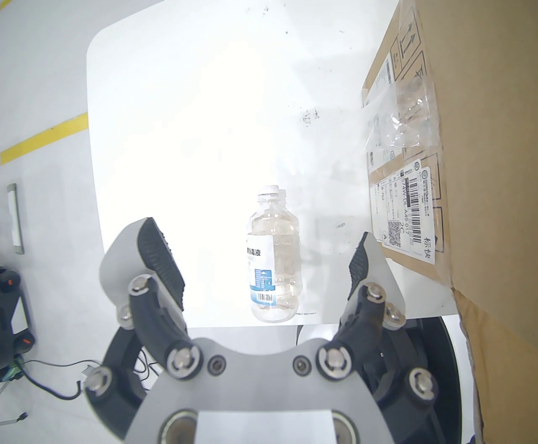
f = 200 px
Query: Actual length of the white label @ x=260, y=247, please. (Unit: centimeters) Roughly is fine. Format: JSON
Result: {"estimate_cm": 9}
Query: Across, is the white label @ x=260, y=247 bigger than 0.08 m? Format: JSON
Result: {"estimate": false}
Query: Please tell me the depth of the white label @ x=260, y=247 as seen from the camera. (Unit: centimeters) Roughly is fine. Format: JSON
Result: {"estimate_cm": 25}
